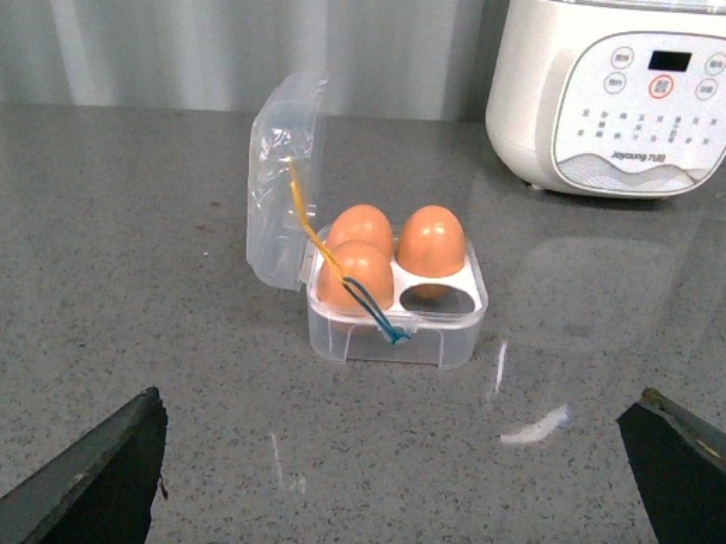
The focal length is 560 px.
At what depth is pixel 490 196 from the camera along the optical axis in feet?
1.726

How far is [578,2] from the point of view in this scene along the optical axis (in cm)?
45.1

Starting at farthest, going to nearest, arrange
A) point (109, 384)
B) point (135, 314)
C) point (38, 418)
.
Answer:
point (135, 314), point (109, 384), point (38, 418)

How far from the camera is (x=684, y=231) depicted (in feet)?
1.595

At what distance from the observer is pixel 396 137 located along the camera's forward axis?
2.205ft

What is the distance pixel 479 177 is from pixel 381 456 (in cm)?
37.2

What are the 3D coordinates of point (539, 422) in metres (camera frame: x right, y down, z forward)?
(0.088, 0.075, 0.281)

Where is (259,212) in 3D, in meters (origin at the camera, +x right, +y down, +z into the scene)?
(-0.048, -0.027, 0.258)

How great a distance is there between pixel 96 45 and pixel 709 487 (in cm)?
77.4

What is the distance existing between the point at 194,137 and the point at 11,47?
0.903 feet

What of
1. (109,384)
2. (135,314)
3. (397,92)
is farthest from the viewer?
(397,92)

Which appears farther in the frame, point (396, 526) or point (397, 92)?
point (397, 92)

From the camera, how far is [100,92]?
2.336 ft

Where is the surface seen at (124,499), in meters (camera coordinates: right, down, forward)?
(-0.036, 0.034, 0.082)

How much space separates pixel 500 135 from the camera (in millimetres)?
547

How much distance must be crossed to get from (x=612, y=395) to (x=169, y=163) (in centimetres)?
44.9

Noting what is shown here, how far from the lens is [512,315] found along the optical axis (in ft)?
1.188

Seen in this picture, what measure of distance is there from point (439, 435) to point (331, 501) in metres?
0.065

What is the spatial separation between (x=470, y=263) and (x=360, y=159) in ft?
0.964

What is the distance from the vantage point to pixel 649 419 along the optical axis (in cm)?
9.4

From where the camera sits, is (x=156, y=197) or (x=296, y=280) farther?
(x=156, y=197)

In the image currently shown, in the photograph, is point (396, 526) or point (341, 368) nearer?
point (396, 526)

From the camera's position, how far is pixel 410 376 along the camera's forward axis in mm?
304
